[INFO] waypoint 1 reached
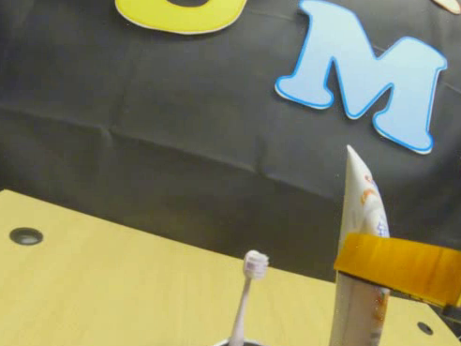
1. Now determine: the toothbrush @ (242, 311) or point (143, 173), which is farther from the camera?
Point (143, 173) is more distant.
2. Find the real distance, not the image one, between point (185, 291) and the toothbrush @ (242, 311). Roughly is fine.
Straight line: 23 cm.
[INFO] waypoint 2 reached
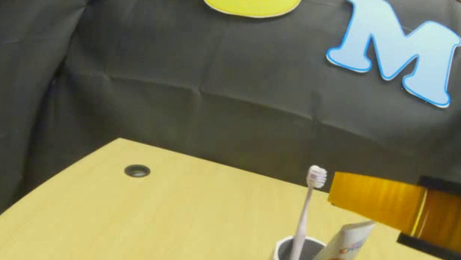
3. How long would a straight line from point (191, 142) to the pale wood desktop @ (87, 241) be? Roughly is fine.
I get 53 cm.
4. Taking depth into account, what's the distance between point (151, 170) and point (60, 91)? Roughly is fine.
approx 70 cm
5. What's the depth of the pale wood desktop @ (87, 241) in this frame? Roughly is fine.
It's roughly 27 cm from the lens.
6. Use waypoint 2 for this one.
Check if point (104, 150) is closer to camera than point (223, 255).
no
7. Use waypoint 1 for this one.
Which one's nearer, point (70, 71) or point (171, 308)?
That's point (171, 308).
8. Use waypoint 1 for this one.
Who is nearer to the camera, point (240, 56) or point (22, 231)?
I'd say point (22, 231).
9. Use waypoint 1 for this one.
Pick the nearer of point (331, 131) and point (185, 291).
Point (185, 291) is nearer the lens.
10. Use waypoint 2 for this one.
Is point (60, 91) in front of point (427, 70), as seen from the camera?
no
